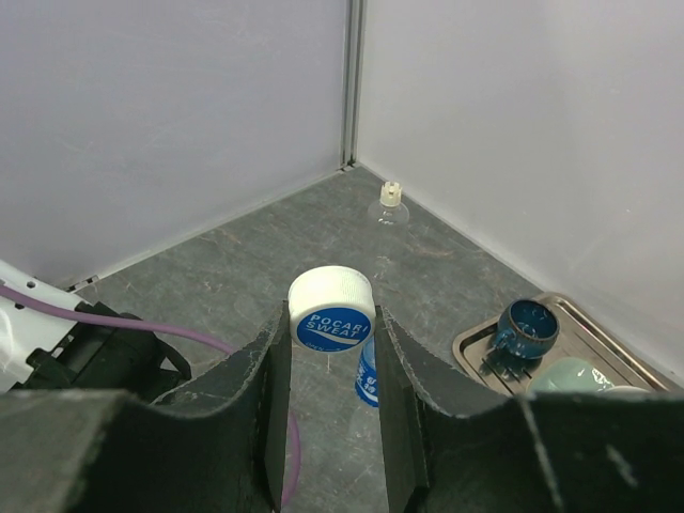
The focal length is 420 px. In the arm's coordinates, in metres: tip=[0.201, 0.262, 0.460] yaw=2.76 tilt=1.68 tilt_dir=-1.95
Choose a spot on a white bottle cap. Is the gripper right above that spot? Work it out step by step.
White bottle cap: pixel (331, 298)
Spot straight below the gripper: (334, 315)
Offset right in the picture ≈ -0.001 m
Offset up in the picture ≈ -0.009 m, ignoring height (the point only appears above the landing spot because of the viewpoint)
Picture right, in the arm's axes = (cos(yaw), sin(yaw)) = (cos(2.76), sin(2.76)) = (-0.928, 0.372)
Picture up, in the arm's axes = (-sin(yaw), cos(yaw)) = (-0.372, -0.928)
Move = offset right × picture right + offset up × picture up = -0.001 × (-0.928, 0.372) + (-0.009) × (-0.372, -0.928) = (0.004, 0.008) m
New position = tip + move = (0.201, 0.262) + (0.004, 0.008) = (0.205, 0.270) m
Length of the move = √(0.004² + 0.008²) = 0.009 m
Lined up (within 0.02 m)? 0.009 < 0.02, so yes
